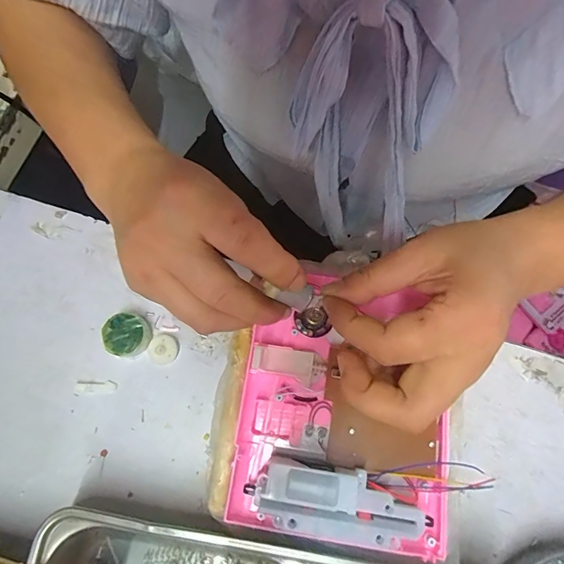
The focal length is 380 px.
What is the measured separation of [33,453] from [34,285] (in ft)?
0.43

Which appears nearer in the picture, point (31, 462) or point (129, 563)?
point (129, 563)

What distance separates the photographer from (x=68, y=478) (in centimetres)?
27.5

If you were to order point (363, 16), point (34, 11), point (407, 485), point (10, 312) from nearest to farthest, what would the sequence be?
1. point (363, 16)
2. point (407, 485)
3. point (34, 11)
4. point (10, 312)

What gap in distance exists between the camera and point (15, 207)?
1.125 ft

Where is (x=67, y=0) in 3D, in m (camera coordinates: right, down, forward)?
(-0.139, -0.183, 0.250)

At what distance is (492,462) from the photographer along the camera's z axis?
0.918ft

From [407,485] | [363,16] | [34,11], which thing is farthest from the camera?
[34,11]

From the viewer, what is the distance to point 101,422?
288mm

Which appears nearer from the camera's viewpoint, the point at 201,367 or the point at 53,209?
the point at 201,367

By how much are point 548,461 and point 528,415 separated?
0.106 feet

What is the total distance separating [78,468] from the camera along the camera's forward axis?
0.28 m

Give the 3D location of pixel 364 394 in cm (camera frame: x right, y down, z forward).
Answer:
(3.9, 5.3, 18.1)

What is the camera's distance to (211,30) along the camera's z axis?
8.77 inches

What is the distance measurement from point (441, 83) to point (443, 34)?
0.03 meters

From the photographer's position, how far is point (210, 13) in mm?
212

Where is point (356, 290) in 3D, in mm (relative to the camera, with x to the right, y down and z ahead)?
(40, 5, 204)

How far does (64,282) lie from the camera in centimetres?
32.3

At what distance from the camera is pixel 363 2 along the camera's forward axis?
0.571 ft

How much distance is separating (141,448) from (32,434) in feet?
0.27

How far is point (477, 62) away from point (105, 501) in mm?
356

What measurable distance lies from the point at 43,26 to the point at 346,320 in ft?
0.95

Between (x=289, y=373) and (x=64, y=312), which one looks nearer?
(x=289, y=373)
